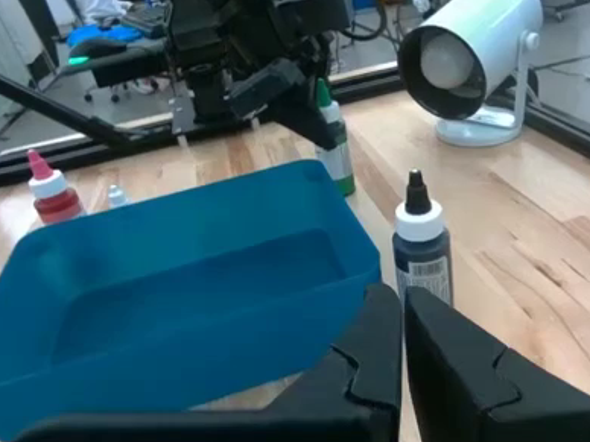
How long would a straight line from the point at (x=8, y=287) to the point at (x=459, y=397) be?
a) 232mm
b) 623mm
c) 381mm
c
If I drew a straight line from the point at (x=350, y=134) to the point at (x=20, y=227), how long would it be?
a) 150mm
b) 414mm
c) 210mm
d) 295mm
b
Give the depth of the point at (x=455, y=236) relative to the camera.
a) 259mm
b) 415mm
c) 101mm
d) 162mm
b
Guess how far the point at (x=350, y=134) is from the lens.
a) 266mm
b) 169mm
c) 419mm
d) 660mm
d
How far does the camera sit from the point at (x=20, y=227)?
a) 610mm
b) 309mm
a
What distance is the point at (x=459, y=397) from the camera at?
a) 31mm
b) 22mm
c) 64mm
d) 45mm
c
